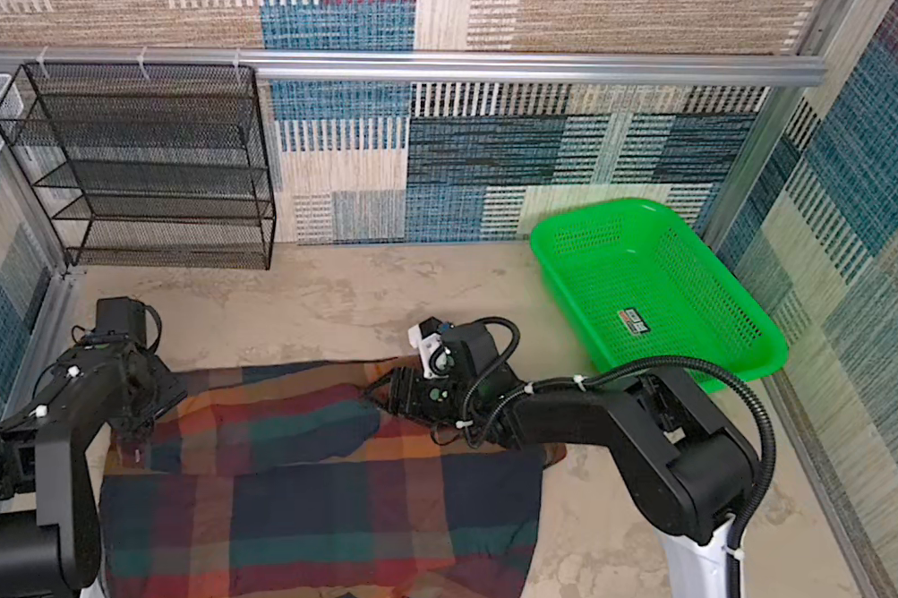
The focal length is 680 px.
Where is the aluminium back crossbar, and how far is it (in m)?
(808, 66), 0.963 m
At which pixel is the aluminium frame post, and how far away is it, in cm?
(808, 56), 96.3 cm
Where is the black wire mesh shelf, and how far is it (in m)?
(130, 164), 1.128 m
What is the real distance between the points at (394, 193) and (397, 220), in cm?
6.1
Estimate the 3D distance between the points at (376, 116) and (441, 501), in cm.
59.4
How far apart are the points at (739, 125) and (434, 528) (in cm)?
80.4
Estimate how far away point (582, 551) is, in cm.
88.4
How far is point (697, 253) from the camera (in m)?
1.10
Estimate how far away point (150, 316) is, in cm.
83.8
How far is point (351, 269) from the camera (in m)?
1.21
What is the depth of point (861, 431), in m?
0.91
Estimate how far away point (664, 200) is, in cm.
121.2
